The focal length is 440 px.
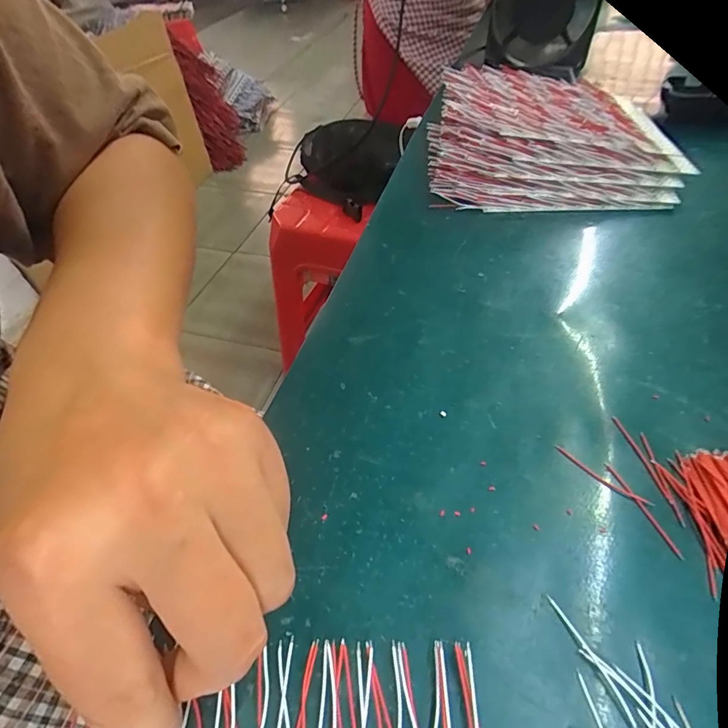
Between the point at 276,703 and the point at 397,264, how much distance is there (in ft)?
0.815

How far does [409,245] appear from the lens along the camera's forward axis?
0.319 metres

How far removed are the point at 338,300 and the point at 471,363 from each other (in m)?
0.096

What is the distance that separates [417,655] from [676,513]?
12.4cm

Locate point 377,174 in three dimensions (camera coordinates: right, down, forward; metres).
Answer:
(0.024, -0.323, 0.755)

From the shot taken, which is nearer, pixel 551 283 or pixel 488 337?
pixel 488 337

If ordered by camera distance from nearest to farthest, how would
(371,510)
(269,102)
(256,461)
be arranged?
1. (256,461)
2. (371,510)
3. (269,102)

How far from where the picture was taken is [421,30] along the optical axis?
866 mm

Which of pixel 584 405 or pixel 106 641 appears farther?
pixel 584 405

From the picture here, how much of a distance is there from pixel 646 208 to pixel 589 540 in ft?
0.906

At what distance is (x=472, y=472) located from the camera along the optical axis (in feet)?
0.674

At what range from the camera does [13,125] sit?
0.638 feet

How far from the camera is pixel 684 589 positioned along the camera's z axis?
0.169 m

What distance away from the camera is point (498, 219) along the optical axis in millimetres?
347

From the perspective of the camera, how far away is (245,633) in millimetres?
117

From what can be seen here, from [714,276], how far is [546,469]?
0.625 feet

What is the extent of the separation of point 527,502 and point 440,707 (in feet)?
0.279

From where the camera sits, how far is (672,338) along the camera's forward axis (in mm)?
253

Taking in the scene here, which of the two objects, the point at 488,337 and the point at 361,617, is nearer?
the point at 361,617

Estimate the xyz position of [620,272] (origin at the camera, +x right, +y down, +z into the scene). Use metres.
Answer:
(0.170, -0.060, 0.293)

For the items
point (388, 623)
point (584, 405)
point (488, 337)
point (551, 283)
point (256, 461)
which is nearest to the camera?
point (256, 461)

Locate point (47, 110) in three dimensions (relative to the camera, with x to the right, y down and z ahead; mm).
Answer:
(-146, -117, 205)

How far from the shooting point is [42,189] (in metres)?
0.220
